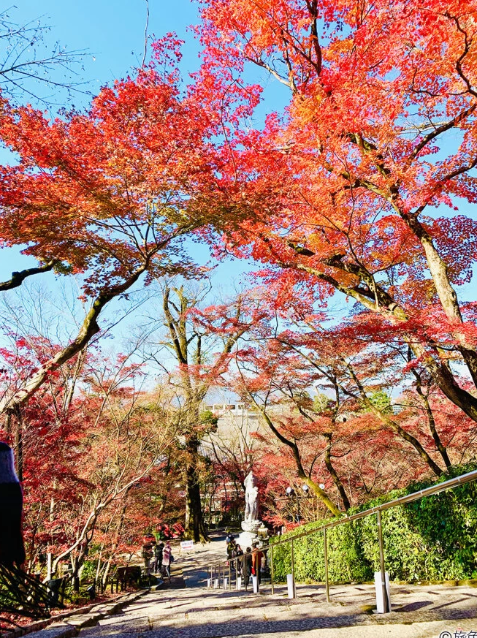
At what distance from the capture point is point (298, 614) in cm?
406

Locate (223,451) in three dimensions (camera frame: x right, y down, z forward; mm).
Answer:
(-850, 7763, 24662)

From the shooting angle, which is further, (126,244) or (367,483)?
(367,483)

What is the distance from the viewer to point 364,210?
8.63m

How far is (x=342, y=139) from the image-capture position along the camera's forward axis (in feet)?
25.5

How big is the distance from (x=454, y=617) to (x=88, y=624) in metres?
4.41

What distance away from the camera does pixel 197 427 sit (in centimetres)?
1936

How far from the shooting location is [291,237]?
340 inches

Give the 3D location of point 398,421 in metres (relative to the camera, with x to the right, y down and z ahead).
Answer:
(4.80, 3.06, 12.56)

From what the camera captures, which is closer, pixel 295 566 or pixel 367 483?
pixel 295 566

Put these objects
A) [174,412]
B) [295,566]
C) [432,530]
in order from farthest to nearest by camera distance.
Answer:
[174,412] > [295,566] > [432,530]

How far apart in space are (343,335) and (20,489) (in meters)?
9.34

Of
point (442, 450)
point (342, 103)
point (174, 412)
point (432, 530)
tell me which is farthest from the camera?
point (174, 412)

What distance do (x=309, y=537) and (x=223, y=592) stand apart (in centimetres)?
261

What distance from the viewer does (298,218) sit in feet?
28.4

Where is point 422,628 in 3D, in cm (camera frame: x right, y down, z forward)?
(119, 199, 270)

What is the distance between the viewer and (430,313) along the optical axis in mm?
6980

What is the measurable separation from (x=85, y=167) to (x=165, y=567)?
14491mm

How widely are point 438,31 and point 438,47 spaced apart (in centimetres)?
25

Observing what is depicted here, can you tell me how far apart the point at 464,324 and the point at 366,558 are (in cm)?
491

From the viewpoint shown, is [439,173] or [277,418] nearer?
[439,173]

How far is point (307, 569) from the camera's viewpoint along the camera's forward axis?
10700mm

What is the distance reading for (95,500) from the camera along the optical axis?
29.2 feet
